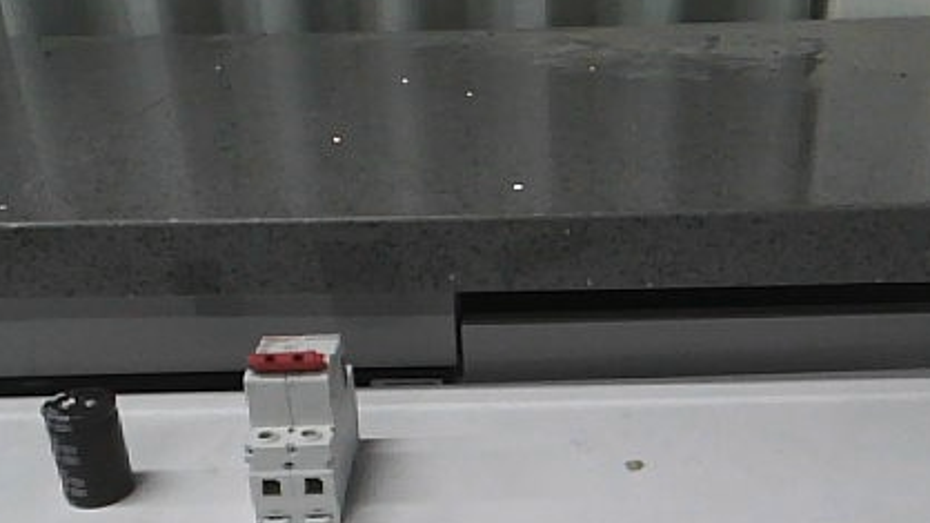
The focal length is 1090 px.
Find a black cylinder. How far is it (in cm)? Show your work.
Pixel: (81, 419)
Endpoints: (74, 389), (103, 506)
Span in the image = sqrt((103 - 74)^2 + (506 - 389)^2) = 121 px
Real span ≈ 5.3 cm
Distance from the camera = focal length * real span / span in the image = 1090 * 5.3 / 121 = 47.7 cm
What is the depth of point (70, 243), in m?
0.53
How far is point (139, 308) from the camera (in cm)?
56.1
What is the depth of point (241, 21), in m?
1.02
